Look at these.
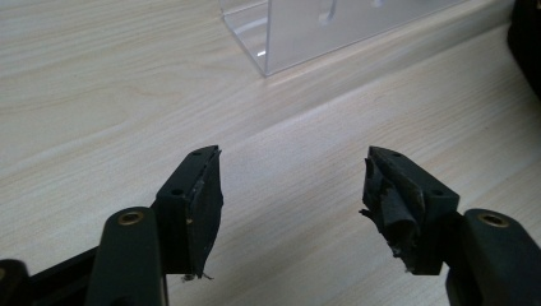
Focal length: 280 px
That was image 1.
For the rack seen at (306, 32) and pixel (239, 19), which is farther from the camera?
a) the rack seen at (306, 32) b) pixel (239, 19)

b

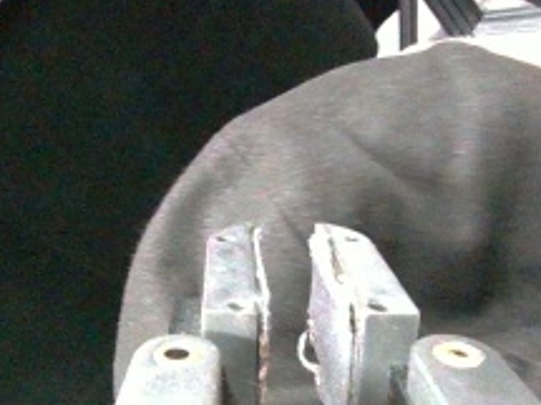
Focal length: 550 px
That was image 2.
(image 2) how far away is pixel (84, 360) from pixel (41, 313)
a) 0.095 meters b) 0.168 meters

b

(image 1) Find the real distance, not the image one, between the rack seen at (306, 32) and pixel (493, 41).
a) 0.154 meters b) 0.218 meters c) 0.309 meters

a

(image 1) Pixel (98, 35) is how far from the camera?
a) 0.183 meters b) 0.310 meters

a

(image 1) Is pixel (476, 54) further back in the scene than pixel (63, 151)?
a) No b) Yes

b

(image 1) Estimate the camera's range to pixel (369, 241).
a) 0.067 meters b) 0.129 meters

b

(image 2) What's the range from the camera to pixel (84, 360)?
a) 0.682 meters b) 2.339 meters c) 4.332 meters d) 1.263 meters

d

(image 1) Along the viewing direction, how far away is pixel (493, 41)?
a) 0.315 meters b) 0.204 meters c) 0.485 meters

b

